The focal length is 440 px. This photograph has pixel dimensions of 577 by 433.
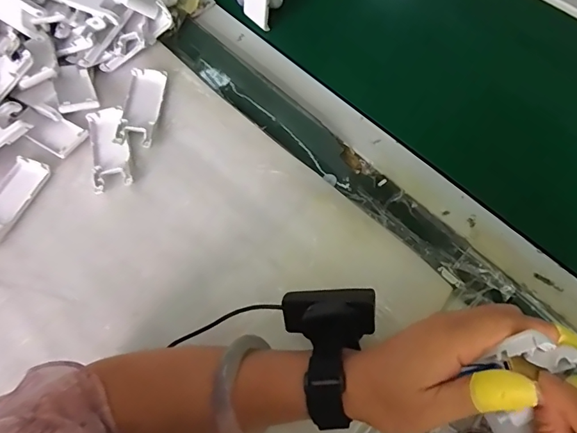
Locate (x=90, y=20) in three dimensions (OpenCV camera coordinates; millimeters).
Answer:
(-219, -220, 509)

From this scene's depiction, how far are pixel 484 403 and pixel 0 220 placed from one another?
464mm

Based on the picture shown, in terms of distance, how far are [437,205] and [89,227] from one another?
349 mm

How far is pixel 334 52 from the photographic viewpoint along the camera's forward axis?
70.4cm

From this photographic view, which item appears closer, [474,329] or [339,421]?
[474,329]

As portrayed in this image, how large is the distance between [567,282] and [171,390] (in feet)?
1.125

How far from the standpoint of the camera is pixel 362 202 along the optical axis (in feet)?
1.432

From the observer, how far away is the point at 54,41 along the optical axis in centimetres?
53.8

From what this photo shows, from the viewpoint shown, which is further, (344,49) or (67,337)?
(344,49)

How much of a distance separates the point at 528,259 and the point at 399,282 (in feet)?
0.422

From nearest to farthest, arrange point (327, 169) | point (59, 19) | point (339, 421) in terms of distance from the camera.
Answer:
point (339, 421) < point (327, 169) < point (59, 19)

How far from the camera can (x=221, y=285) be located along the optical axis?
1.368 feet

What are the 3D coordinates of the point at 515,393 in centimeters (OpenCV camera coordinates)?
(11.9, 9.3, 22.2)

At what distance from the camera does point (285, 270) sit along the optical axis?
1.341 feet

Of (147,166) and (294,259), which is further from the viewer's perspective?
(147,166)

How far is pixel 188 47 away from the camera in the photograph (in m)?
0.551

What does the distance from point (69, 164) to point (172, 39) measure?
0.659 feet

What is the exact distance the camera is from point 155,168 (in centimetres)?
48.0

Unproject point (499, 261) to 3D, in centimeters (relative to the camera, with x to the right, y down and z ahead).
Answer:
(19.7, 4.2, 39.2)

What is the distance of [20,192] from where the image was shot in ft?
1.565

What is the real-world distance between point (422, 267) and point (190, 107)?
314 millimetres

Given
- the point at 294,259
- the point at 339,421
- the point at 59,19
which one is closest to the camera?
the point at 339,421

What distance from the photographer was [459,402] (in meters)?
0.239
